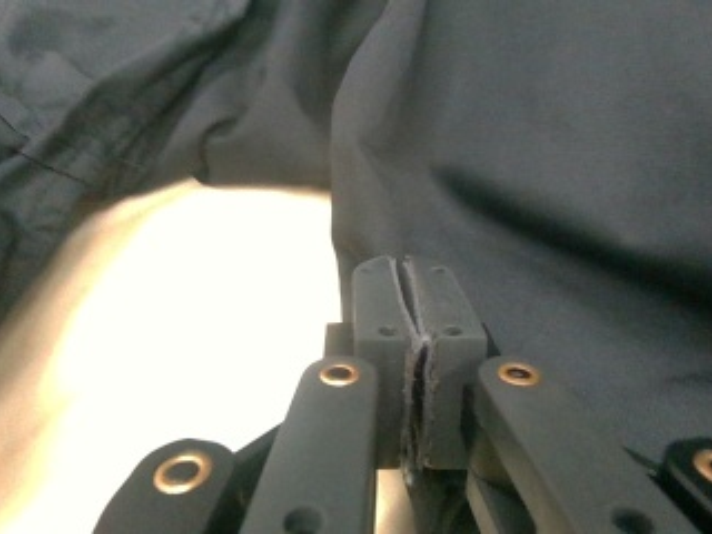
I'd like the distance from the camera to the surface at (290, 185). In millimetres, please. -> It's about 155 mm away.
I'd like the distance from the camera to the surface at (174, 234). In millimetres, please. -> It's about 144 mm away.
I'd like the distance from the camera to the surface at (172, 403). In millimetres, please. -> It's about 115 mm away.
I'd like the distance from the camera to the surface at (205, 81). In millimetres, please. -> It's about 156 mm away.
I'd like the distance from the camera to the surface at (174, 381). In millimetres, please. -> It's about 118 mm away.
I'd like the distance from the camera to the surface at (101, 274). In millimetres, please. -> It's about 136 mm away.
